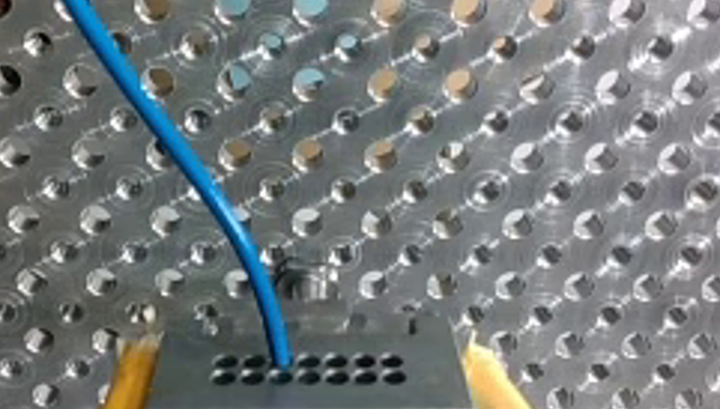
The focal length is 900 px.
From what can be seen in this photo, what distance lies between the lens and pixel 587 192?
0.849ft

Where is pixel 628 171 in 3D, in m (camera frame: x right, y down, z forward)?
(0.074, -0.009, 0.257)

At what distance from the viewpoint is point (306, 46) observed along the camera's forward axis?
23.7 centimetres

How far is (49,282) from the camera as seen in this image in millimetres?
258

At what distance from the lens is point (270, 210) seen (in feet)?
0.834

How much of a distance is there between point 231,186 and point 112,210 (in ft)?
0.114

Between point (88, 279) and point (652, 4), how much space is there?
17.2cm

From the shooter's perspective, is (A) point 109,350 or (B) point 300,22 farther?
(A) point 109,350

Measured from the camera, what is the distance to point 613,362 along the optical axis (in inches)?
11.07

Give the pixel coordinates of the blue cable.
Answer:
(150, 117)

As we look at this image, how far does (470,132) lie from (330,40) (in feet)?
0.152

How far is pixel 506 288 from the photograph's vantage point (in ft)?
0.896

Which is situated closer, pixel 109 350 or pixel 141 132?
pixel 141 132

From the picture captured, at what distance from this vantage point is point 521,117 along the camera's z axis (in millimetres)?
249

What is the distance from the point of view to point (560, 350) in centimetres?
28.2

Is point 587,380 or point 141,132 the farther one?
point 587,380

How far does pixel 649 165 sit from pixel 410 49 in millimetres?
75

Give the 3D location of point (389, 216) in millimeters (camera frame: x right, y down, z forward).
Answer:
(8, 3, 258)

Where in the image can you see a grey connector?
(309,389)
